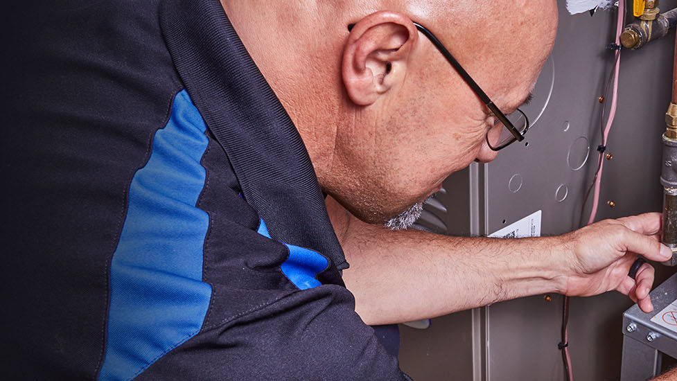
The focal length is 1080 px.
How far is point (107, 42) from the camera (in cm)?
83.8
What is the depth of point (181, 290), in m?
0.728
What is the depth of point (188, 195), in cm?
76.5
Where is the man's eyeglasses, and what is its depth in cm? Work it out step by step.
Pixel: (505, 119)
Edges: (412, 23), (521, 140)
Apparent size = sqrt((521 - 412)^2 + (140 - 23)^2) = 160 px
Physical size ≈ 14.1 cm
Depth = focal length * physical size / apparent size = 1080 * 14.1 / 160 = 95.2 cm
